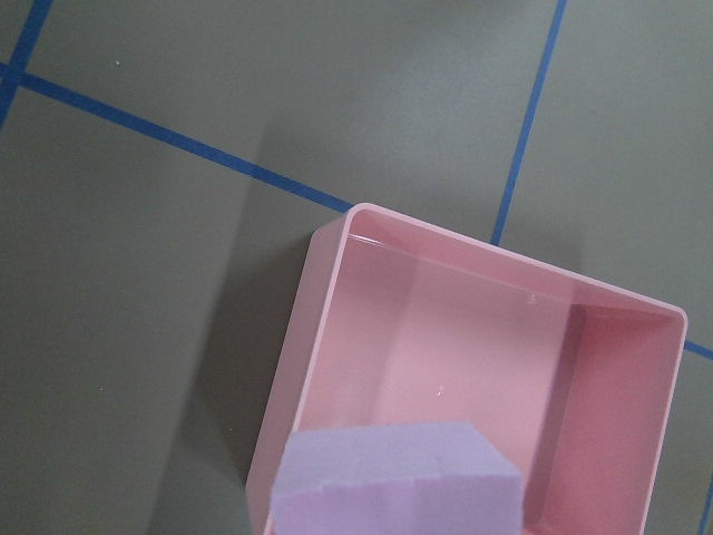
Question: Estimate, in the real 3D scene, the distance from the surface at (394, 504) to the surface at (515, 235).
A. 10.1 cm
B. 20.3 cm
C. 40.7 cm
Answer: C.

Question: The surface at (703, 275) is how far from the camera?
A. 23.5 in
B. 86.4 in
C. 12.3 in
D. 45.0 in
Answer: A.

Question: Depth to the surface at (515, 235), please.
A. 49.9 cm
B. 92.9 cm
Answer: A.

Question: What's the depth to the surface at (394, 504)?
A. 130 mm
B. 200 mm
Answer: A.

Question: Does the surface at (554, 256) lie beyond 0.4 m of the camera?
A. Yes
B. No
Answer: A.

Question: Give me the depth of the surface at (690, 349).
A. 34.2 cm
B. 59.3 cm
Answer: B.

